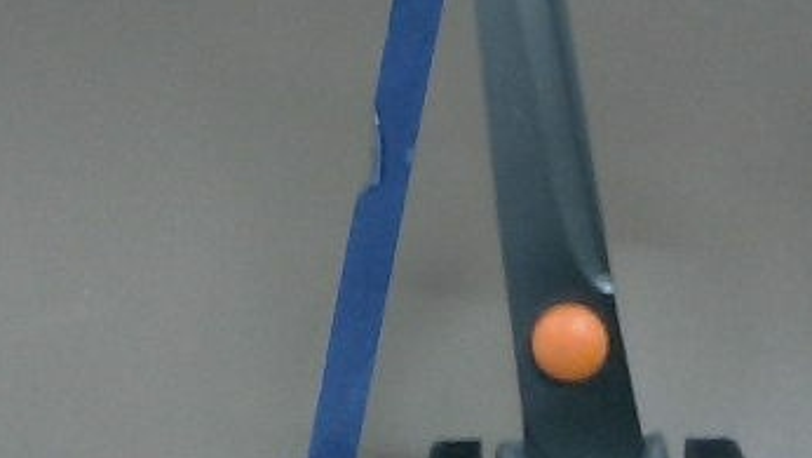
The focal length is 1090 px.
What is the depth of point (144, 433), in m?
0.226
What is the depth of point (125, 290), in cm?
22.3
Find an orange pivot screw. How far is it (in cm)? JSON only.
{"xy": [569, 339], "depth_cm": 14.6}
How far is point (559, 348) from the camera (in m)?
0.146
